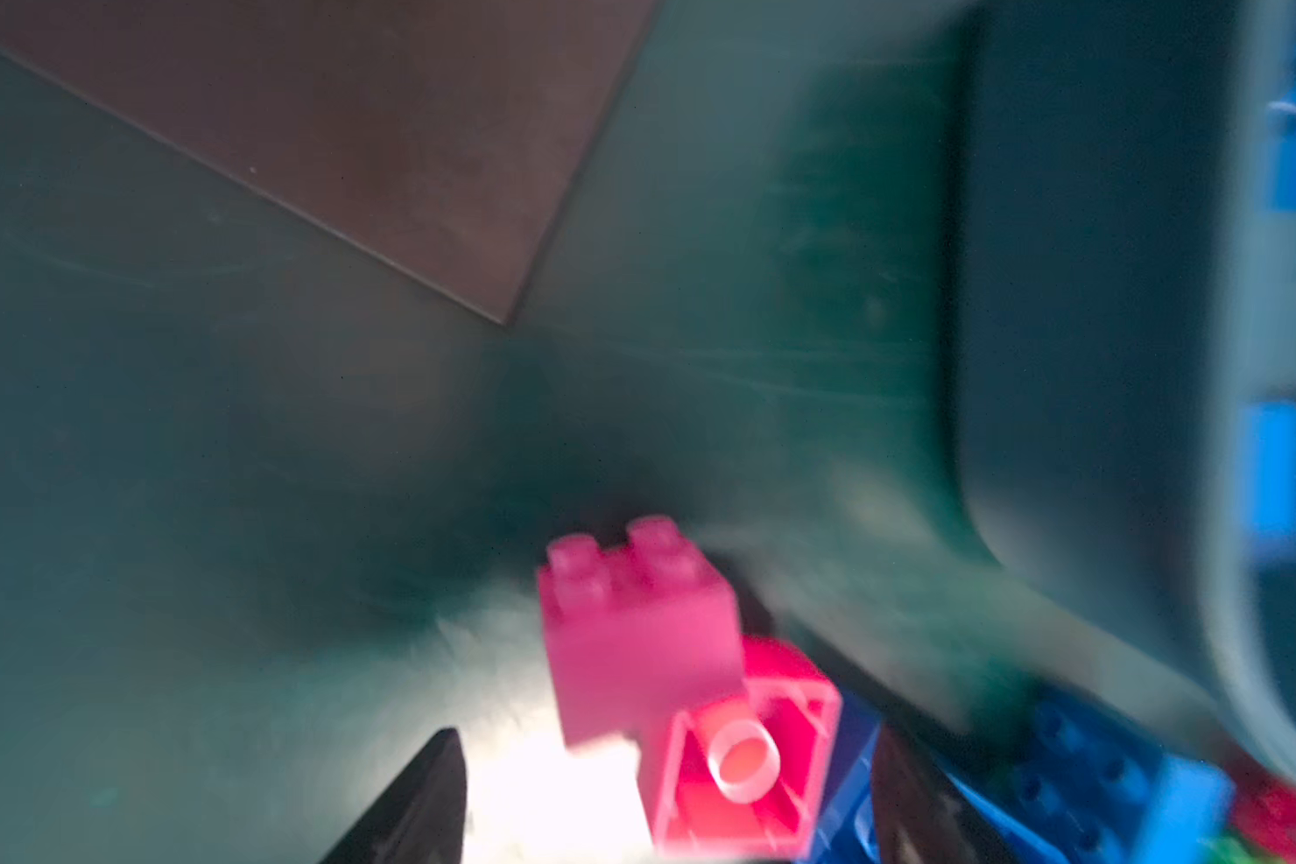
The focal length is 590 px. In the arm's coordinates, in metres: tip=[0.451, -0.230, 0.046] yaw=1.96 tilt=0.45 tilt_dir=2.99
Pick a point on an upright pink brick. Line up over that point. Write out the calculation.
Upright pink brick: at (637, 634)
Going straight down, the gripper lands at: (658, 713)
Offset right in the image ~ -0.003 m
Offset up in the image ~ 0.013 m
Image right, in the arm's axes = (cos(yaw), sin(yaw)) = (cos(1.96), sin(1.96)) = (-0.379, 0.925)
Image up, in the arm's axes = (-sin(yaw), cos(yaw)) = (-0.925, -0.379)
Move = offset right * image right + offset up * image up = -0.003 * (-0.379, 0.925) + 0.013 * (-0.925, -0.379) = (-0.011, -0.008) m
Target = tip + move = (0.451, -0.230) + (-0.011, -0.008) = (0.440, -0.238) m
Distance to move = sqrt((-0.011)**2 + (-0.008)**2) = 0.014 m
Lined up already (within 0.02 m)? 0.014 < 0.02, so yes
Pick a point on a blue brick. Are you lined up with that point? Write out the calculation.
Blue brick: at (1092, 763)
Going straight down, the gripper lands at: (658, 713)
Offset right in the image ~ 0.108 m
Offset up in the image ~ -0.035 m
Image right, in the arm's axes = (cos(yaw), sin(yaw)) = (cos(1.96), sin(1.96)) = (-0.379, 0.925)
Image up, in the arm's axes = (-sin(yaw), cos(yaw)) = (-0.925, -0.379)
Move = offset right * image right + offset up * image up = 0.108 * (-0.379, 0.925) + (-0.035) * (-0.925, -0.379) = (-0.009, 0.113) m
Target = tip + move = (0.451, -0.230) + (-0.009, 0.113) = (0.442, -0.117) m
Distance to move = sqrt((-0.009)**2 + 0.113**2) = 0.113 m
Lined up (within 0.02 m)? 0.113 >= 0.02, so no
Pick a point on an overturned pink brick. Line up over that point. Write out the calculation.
Overturned pink brick: at (746, 772)
Going straight down, the gripper lands at: (658, 713)
Offset right in the image ~ 0.019 m
Offset up in the image ~ -0.019 m
Image right, in the arm's axes = (cos(yaw), sin(yaw)) = (cos(1.96), sin(1.96)) = (-0.379, 0.925)
Image up, in the arm's axes = (-sin(yaw), cos(yaw)) = (-0.925, -0.379)
Move = offset right * image right + offset up * image up = 0.019 * (-0.379, 0.925) + (-0.019) * (-0.925, -0.379) = (0.010, 0.025) m
Target = tip + move = (0.451, -0.230) + (0.010, 0.025) = (0.461, -0.205) m
Distance to move = sqrt(0.010**2 + 0.025**2) = 0.027 m
Lined up already (within 0.02 m)? 0.027 >= 0.02, so no
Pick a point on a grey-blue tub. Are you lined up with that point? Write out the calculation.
Grey-blue tub: at (1112, 380)
Going straight down, the gripper lands at: (658, 713)
Offset right in the image ~ 0.064 m
Offset up in the image ~ 0.053 m
Image right, in the arm's axes = (cos(yaw), sin(yaw)) = (cos(1.96), sin(1.96)) = (-0.379, 0.925)
Image up, in the arm's axes = (-sin(yaw), cos(yaw)) = (-0.925, -0.379)
Move = offset right * image right + offset up * image up = 0.064 * (-0.379, 0.925) + 0.053 * (-0.925, -0.379) = (-0.073, 0.039) m
Target = tip + move = (0.451, -0.230) + (-0.073, 0.039) = (0.378, -0.191) m
Distance to move = sqrt((-0.073)**2 + 0.039**2) = 0.083 m
Lined up (within 0.02 m)? 0.083 >= 0.02, so no
